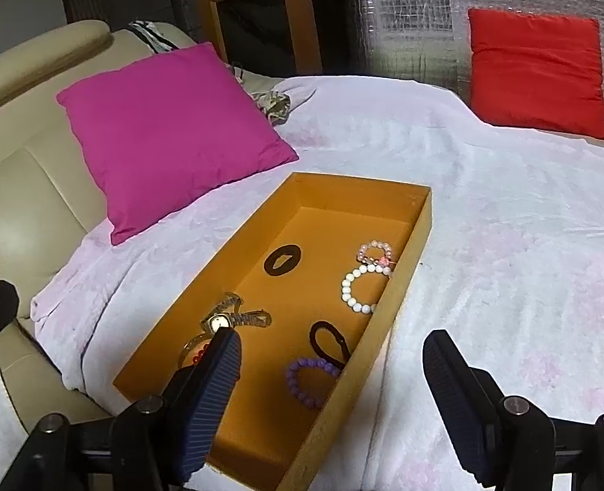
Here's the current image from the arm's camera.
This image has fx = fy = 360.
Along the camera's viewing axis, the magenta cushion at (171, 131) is 61.4 cm out.
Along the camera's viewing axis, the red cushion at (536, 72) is 71.6 cm out.
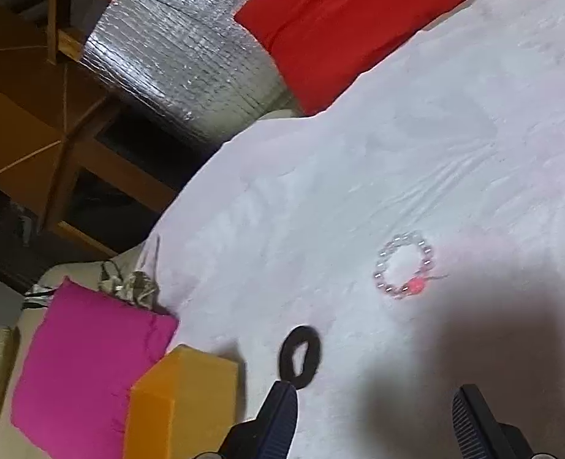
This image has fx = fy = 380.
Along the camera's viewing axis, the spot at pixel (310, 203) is 42.4 cm out.
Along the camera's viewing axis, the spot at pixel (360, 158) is 38.7 cm out.
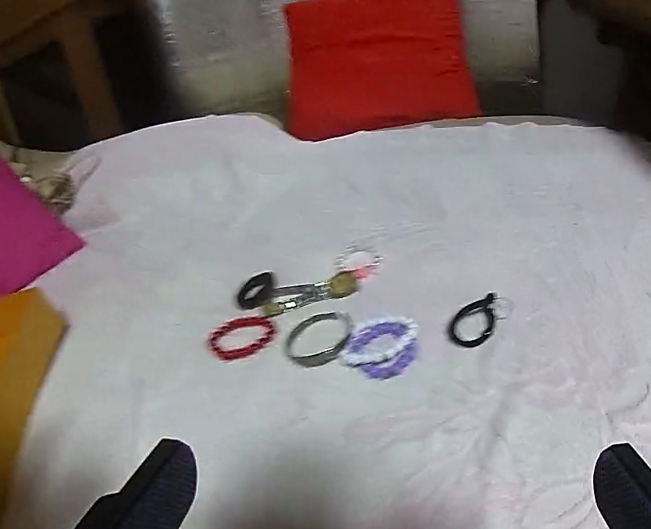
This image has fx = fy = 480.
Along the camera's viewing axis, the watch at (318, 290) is 47.9 cm out.
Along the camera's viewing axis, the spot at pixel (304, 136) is 98.9 cm out.
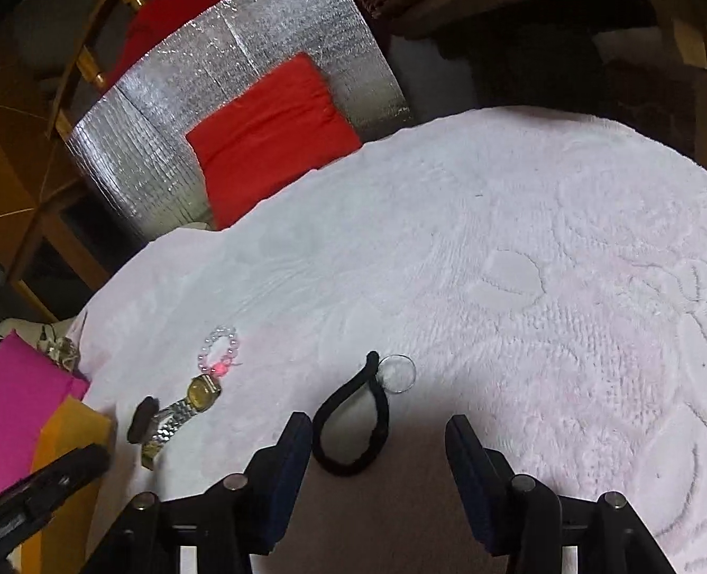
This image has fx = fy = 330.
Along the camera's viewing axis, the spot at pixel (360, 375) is 16.2 cm out.
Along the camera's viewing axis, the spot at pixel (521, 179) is 24.1 cm out.
